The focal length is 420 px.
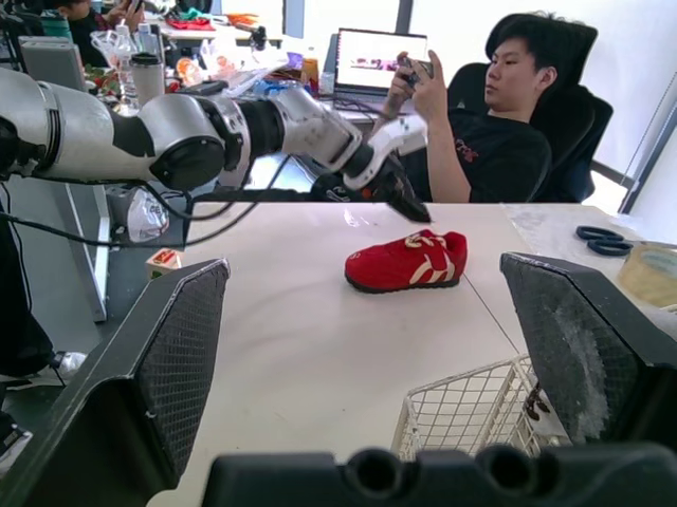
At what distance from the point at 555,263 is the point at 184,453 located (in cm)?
8.0

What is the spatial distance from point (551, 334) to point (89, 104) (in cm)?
36.3

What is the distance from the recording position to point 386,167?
50.3 cm

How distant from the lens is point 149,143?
0.344 meters

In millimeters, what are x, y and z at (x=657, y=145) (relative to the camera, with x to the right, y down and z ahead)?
(727, -253, 936)

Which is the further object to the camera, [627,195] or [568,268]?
[627,195]

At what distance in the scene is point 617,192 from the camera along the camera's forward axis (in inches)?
40.46

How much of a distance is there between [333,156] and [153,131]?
20.1 cm

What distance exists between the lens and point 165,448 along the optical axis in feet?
0.217

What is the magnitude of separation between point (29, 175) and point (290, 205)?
0.426m

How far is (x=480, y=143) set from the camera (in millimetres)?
1021

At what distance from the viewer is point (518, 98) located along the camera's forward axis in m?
1.017

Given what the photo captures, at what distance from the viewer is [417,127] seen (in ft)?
1.621

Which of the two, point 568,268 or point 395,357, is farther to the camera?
point 395,357

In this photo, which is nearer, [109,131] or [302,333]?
[109,131]

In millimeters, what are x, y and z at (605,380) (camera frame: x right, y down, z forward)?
(42, 20, 64)

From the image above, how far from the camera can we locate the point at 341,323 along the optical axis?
49.0cm
